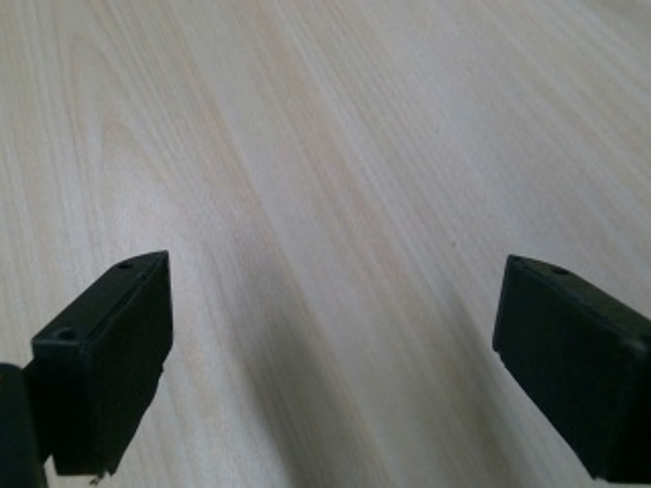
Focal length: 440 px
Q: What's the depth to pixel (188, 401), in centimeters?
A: 12.1 cm.
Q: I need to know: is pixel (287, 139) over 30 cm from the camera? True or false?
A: False.
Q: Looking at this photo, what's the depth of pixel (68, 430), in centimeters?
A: 6.3 cm.
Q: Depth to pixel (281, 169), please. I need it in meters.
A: 0.138 m.
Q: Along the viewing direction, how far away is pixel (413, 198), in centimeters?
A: 13.2 cm.
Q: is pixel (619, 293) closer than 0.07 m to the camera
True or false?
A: False.
